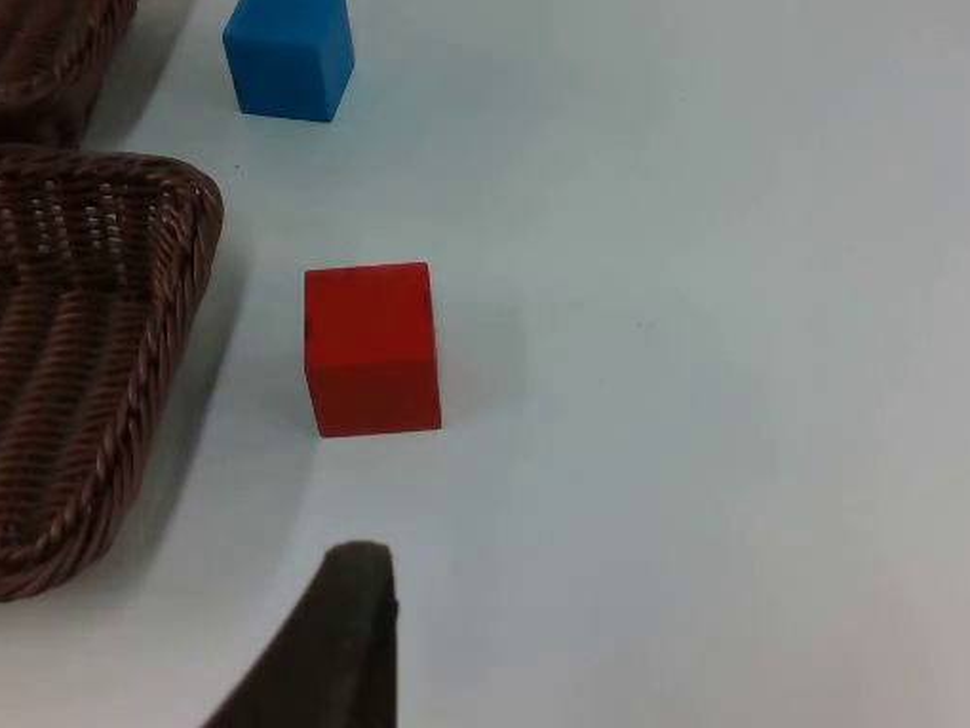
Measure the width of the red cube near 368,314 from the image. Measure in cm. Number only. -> 4.8
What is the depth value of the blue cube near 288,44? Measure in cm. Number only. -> 55.5
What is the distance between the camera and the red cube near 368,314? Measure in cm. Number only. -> 44.3
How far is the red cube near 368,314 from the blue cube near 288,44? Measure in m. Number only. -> 0.176
